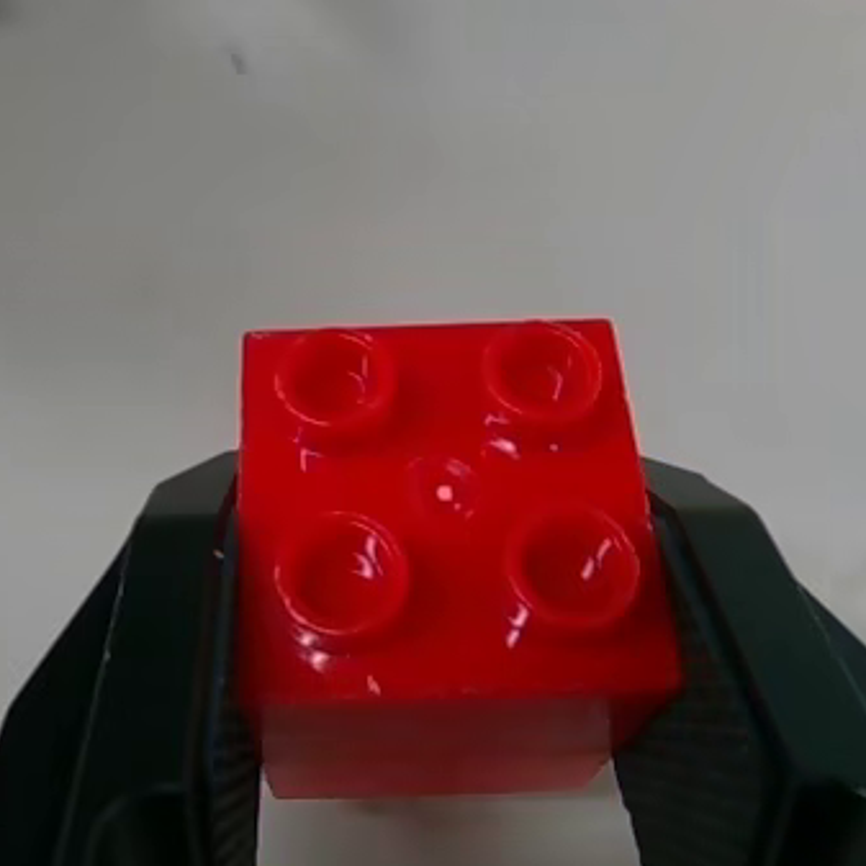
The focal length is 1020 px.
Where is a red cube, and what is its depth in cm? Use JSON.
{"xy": [458, 628], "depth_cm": 7.3}
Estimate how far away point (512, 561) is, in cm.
7.3
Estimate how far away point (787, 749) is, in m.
0.06
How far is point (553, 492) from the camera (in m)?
0.08
